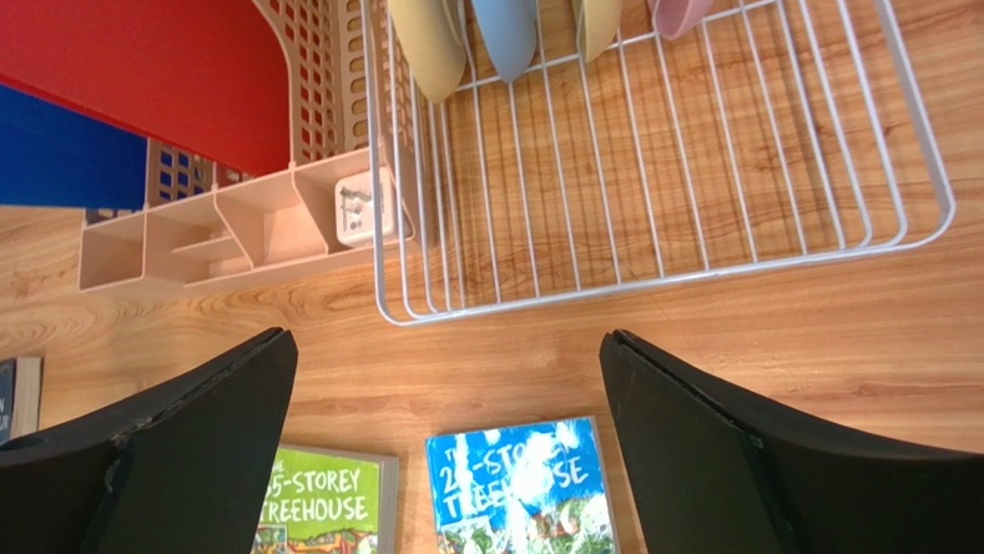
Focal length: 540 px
Operator: lateral offset of the pink plate at x=672, y=16 from the gripper fingers, in millimetres? Digits only. Positive means right.
Robot: 150
Operator: Report the depth value at the pink plate at x=672, y=16. Use millimetres. Digits only.
Robot: 353
